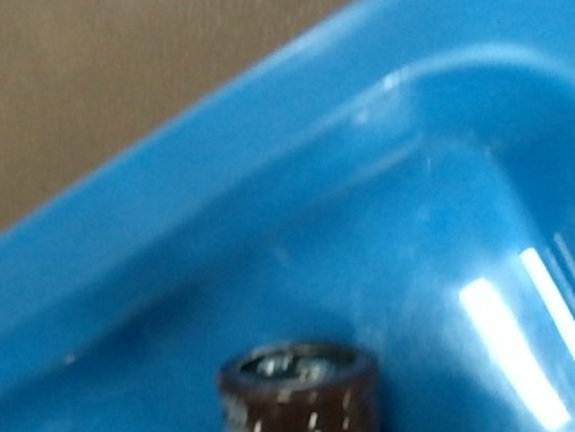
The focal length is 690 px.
[request] Compared with point (552, 229), is point (574, 50) farther from the camera? Reply YES or NO.
[reply] NO
[request] Determine whether point (379, 316) is located at a distance greater than 6 cm from the camera. Reply YES or NO.
[reply] YES
[request] need distance point (177, 200) to point (574, 50)
I need it in cm.
[reply] ~6.1 cm
[request] From where the camera stands, is point (343, 58) or point (81, 420) closer?
[reply] point (343, 58)
[request] Where along the depth axis is point (279, 257), counting from the camera? I need it in cm.
[reply] ~13.7 cm
[request] Between point (343, 58) and point (279, 257), what's the distance? I need it in cm.
[reply] ~4.6 cm
[request] What's the camera's distance to point (177, 200)? I need it in cm.
[reply] ~10.7 cm
[request] Based on this photo, what's the distance between point (81, 420) and point (552, 229)? I need it in cm.
[reply] ~10.2 cm
